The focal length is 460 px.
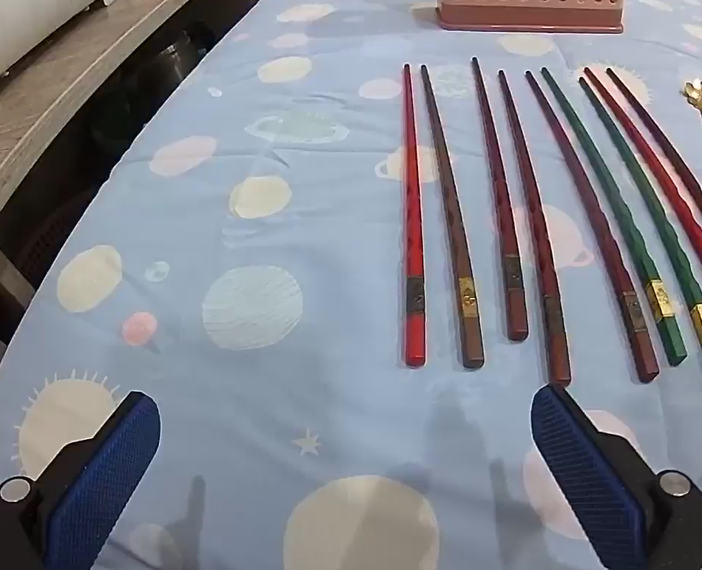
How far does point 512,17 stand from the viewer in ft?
1.104

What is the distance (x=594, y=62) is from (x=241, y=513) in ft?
1.253

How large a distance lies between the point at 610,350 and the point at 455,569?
0.104 meters

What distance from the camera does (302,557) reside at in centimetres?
13.6

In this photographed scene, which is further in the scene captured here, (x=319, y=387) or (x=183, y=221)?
(x=183, y=221)

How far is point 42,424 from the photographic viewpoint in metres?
0.174

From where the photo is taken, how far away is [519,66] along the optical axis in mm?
301

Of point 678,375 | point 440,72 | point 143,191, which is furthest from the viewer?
point 440,72

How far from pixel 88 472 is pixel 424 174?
0.212 m

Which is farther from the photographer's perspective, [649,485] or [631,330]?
[631,330]

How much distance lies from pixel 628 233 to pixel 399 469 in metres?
0.154

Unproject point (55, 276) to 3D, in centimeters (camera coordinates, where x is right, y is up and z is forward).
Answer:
(-17.7, 0.2, 23.2)

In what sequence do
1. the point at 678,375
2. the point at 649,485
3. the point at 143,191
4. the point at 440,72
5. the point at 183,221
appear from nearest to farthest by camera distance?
the point at 649,485
the point at 678,375
the point at 183,221
the point at 143,191
the point at 440,72

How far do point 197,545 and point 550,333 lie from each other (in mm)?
159

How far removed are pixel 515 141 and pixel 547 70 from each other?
0.105 metres

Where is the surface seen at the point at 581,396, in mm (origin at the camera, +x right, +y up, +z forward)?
(88, -44, 155)

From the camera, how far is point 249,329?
19.5 centimetres

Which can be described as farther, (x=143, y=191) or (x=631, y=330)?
(x=143, y=191)

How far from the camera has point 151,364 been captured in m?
0.190

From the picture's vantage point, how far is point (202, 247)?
22.9 cm

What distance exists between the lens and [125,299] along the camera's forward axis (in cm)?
21.5

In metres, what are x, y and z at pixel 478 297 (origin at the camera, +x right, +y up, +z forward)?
(0.055, -0.006, 0.189)

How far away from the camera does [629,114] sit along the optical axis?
25.4 centimetres
